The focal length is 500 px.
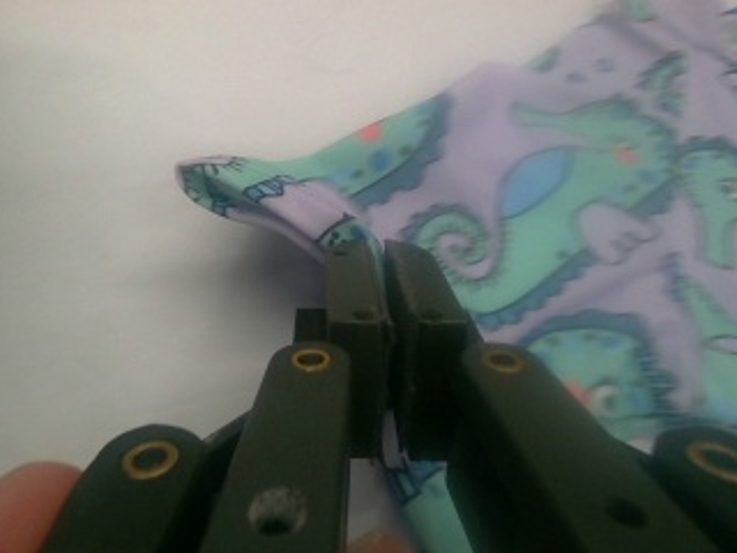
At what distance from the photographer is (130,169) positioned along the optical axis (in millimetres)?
149

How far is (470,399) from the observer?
0.071 metres

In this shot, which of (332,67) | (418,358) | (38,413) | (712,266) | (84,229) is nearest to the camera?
(418,358)

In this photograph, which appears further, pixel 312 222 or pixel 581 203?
pixel 581 203

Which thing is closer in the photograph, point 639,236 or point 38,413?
point 38,413

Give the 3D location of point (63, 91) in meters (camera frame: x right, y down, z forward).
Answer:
(-0.103, -0.063, 0.160)

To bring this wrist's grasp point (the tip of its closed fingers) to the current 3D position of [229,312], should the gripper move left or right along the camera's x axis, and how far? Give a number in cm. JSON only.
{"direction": "left", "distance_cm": 3.7}

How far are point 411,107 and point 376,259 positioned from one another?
3.31 inches

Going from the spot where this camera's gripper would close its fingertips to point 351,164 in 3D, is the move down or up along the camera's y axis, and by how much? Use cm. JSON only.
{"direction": "up", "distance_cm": 3.8}

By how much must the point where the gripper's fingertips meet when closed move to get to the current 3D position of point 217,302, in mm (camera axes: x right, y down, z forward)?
(-41, 5, 20)

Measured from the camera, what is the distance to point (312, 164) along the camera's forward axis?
160 mm

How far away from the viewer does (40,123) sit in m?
0.152

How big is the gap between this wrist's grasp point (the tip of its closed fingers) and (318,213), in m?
0.025

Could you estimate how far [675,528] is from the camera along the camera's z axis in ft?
0.158

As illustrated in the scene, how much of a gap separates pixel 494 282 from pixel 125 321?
0.341 ft

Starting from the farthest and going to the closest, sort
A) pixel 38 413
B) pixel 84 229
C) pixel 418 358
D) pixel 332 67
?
pixel 332 67 > pixel 84 229 > pixel 38 413 > pixel 418 358

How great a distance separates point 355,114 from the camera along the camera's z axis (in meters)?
0.179

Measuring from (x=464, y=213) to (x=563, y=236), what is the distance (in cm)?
3.3

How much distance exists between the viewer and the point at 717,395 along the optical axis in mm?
121

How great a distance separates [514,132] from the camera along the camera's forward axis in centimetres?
18.8

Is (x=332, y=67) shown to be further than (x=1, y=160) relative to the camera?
Yes

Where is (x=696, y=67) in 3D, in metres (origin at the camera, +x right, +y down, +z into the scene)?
(0.131, -0.084, 0.211)

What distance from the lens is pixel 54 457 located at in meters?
0.105

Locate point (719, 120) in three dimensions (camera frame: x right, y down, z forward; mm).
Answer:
(131, -58, 198)

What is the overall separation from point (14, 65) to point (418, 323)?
17.4 centimetres

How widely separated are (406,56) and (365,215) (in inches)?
3.36

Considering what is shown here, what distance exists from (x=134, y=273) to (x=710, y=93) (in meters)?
0.221
